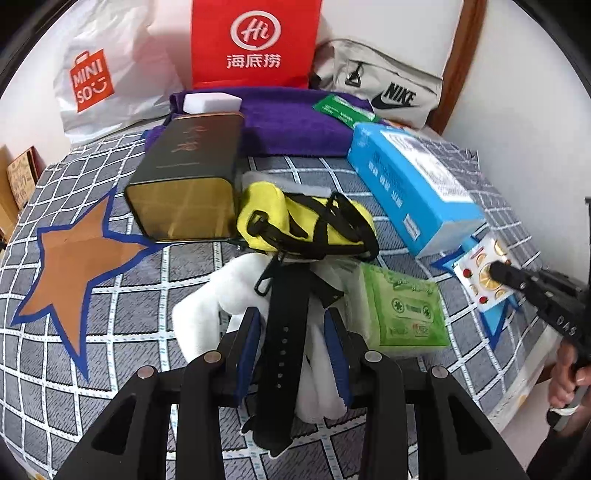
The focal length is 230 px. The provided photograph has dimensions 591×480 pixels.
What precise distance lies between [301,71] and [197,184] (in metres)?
0.379

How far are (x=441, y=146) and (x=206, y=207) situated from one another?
0.547 meters

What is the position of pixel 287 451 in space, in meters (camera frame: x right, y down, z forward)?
(-0.002, 0.112, 0.095)

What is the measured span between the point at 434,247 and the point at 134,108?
0.463 meters

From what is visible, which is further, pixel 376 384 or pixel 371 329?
pixel 371 329

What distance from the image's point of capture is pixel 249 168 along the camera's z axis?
0.228 meters

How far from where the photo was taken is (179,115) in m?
0.253

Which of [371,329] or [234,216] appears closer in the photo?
[371,329]

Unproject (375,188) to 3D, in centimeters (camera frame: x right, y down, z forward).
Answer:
(9.0, -7.4, 22.6)

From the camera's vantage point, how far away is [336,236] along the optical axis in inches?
5.44

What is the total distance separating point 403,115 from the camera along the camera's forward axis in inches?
16.16

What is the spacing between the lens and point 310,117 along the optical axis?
1.096ft

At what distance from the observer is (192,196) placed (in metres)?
0.132

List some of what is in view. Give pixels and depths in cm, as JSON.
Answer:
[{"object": "yellow pouch", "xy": [306, 229], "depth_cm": 13.6}, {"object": "black strap", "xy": [284, 332], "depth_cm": 10.9}, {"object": "green tissue pack", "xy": [404, 314], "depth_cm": 11.8}, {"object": "white gloves", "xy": [207, 317], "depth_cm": 11.3}]

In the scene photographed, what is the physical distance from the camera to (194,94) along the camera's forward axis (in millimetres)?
253

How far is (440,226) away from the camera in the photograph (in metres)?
0.149

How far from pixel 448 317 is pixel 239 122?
9.98 inches

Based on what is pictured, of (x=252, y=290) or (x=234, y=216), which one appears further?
(x=234, y=216)
